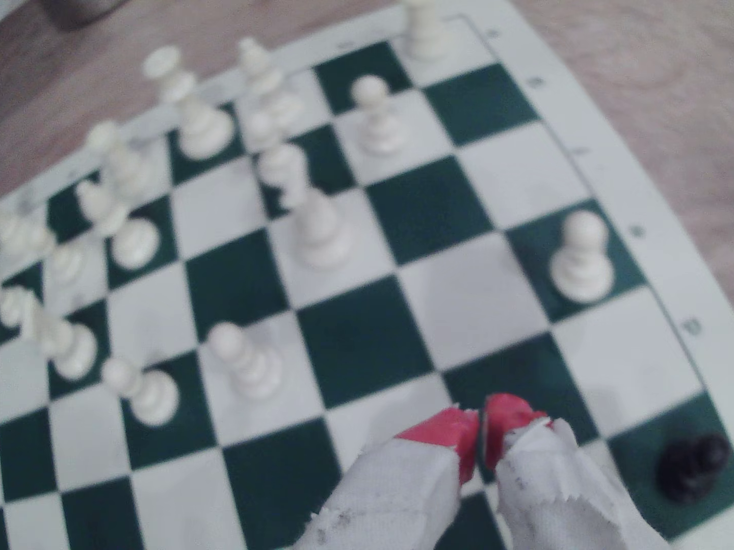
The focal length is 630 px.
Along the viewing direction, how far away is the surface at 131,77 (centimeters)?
roughly 30.3 centimeters

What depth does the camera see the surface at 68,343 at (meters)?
roughly 0.204 meters

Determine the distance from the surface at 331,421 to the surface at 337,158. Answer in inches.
roughly 4.0 inches

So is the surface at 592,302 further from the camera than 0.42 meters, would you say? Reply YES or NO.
NO

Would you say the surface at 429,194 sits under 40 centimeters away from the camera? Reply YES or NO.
YES

